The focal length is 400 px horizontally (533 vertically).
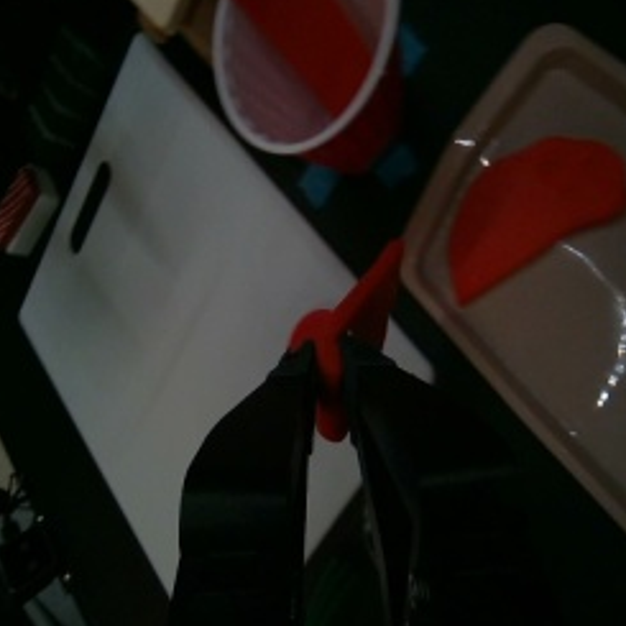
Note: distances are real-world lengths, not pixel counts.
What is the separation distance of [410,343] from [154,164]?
0.856 ft

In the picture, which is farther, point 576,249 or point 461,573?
point 576,249

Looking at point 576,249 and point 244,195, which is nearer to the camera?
point 576,249

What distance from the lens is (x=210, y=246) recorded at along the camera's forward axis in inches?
13.51

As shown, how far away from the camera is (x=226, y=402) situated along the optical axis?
33.5 centimetres

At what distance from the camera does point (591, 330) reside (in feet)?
0.78

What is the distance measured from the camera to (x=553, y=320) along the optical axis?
0.24 meters

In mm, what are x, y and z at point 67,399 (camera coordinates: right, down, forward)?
(-253, 67, 408)

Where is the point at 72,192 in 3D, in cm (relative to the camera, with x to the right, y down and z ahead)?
(-24.9, -9.3, 40.9)

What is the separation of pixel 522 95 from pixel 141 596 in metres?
0.43

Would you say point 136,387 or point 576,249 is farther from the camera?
point 136,387

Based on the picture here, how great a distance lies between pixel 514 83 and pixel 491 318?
11.0 cm

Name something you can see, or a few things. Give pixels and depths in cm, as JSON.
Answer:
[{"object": "plate", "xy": [573, 290], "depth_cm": 24.1}]

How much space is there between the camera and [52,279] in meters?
0.42

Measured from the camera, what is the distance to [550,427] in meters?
0.24

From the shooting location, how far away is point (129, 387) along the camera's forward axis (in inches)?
14.83

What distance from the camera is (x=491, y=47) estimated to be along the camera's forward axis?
0.26 meters

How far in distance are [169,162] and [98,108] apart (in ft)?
0.38
